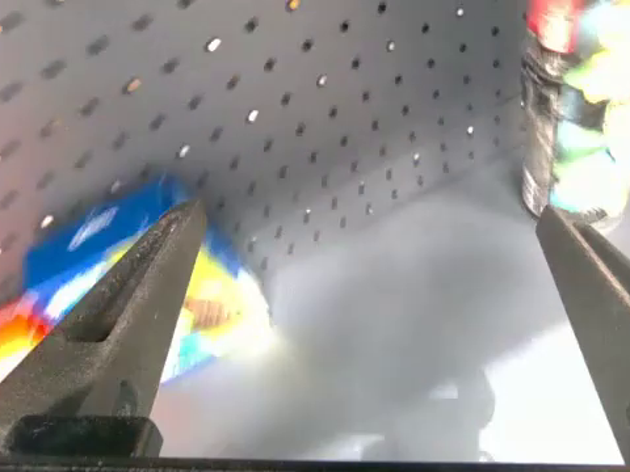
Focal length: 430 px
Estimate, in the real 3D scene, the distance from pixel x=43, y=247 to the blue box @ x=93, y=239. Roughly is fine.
approx. 4 cm
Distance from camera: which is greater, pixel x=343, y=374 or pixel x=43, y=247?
pixel x=343, y=374
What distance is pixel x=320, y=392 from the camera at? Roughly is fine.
approx. 30 cm
